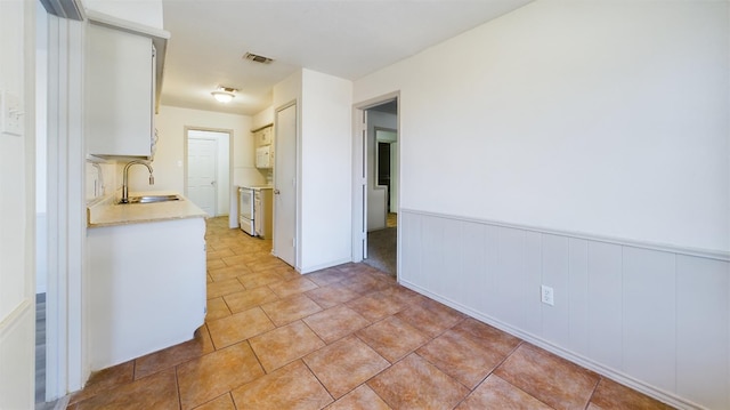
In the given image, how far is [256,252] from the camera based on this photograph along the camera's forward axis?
4.23 metres

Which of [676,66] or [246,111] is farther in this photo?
[246,111]

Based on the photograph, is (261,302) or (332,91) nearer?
(261,302)

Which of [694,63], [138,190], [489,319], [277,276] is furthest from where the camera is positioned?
[138,190]

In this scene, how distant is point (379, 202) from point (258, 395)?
4.80 metres

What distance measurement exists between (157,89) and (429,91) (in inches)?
104

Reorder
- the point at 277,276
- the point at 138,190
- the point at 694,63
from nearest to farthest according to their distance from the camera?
the point at 694,63
the point at 277,276
the point at 138,190

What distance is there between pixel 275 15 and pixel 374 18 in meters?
0.77

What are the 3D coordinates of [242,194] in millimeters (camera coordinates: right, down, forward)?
(-2459, -206, 5789)

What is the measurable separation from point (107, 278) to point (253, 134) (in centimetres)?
490

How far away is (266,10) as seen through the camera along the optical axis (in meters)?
2.18

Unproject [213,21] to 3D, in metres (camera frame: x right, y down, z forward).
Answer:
(-1.21, -1.47, 2.32)

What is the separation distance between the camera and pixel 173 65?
11.0ft

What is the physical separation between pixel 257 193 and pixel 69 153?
12.3ft

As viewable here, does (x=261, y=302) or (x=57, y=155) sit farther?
(x=261, y=302)

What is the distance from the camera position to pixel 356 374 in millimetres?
1718

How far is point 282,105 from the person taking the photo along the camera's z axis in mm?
3744

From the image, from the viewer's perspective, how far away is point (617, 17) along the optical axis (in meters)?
1.65

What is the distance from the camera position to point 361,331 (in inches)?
85.8

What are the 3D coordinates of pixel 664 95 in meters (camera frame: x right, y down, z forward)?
(1.58, -0.58, 1.52)

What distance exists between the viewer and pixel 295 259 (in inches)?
139

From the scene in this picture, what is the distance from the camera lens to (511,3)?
2.02m

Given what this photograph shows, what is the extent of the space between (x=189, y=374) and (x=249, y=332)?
1.57 ft
